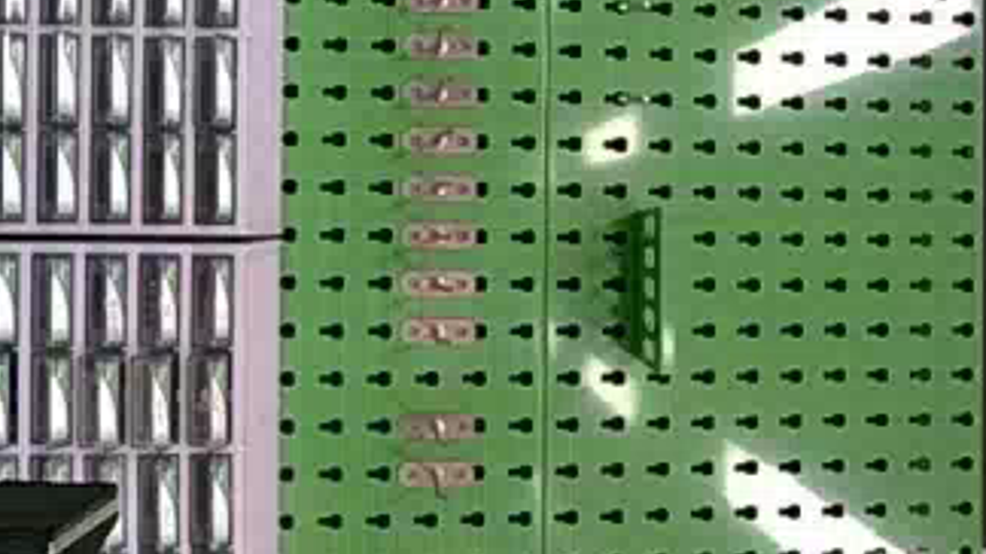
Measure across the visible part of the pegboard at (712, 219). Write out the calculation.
True size ≈ 76.4 cm
Edges: (287, 219), (981, 219)
Apparent size = 981 − 287 = 694 px
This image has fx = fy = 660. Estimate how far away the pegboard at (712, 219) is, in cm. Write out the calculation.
Depth = focal length × true size / apparent size = 660 × 76.4 / 694 = 72.7 cm
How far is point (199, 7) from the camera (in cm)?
53.1
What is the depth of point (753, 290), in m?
0.72
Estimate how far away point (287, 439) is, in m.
0.68
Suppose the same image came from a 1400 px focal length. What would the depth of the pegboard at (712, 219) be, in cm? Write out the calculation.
Depth = focal length × true size / apparent size = 1400 × 76.4 / 694 = 154.1 cm
